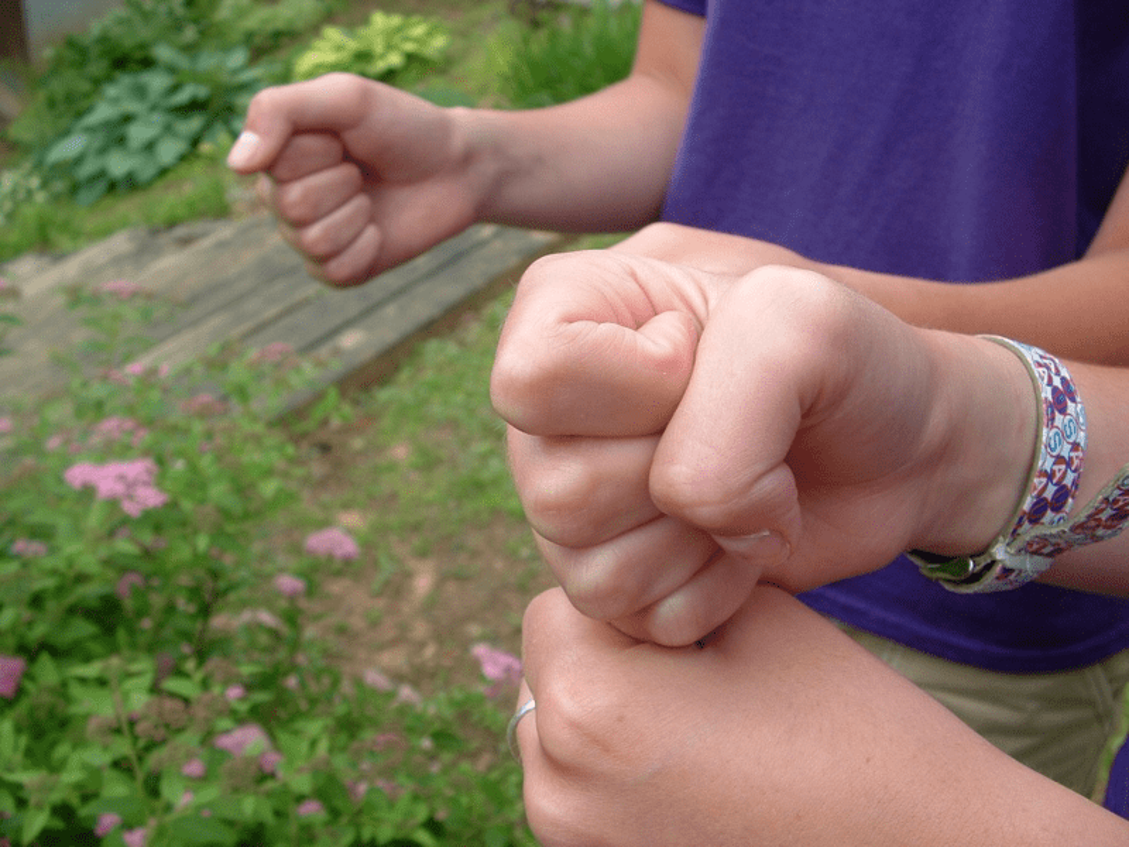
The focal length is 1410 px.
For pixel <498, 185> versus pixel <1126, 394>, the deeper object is pixel <498, 185>.
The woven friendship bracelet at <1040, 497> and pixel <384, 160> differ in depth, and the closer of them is the woven friendship bracelet at <1040, 497>.
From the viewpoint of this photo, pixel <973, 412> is thirty-one centimetres away.
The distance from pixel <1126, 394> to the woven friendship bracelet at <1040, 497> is four centimetres.
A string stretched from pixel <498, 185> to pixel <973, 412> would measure nineteen centimetres.
